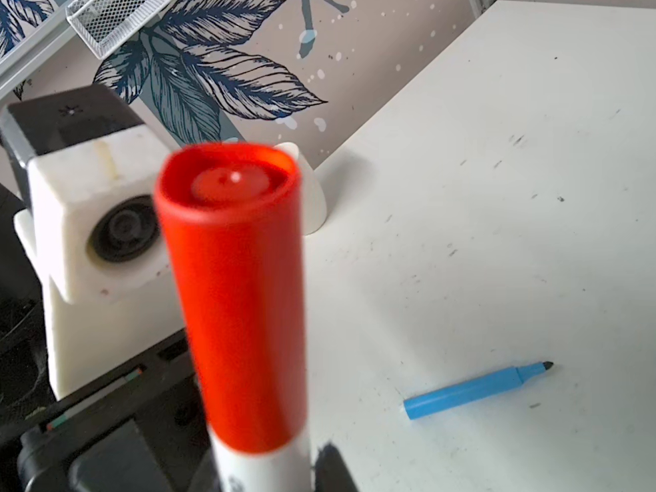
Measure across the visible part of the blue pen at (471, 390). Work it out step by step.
Real span ≈ 11.9 cm
Opposite edges: (405, 411), (553, 365)
Span in pixels = √((553 − 405)² + (411 − 365)²) = 155 px
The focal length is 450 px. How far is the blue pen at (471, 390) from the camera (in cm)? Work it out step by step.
Depth = focal length × real span / span in pixels = 450 × 11.9 / 155 = 34.5 cm
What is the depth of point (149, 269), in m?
0.11
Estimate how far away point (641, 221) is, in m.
0.38
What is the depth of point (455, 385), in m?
0.39
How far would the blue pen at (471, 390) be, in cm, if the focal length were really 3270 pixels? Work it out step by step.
Depth = focal length × real span / span in pixels = 3270 × 11.9 / 155 = 251.1 cm
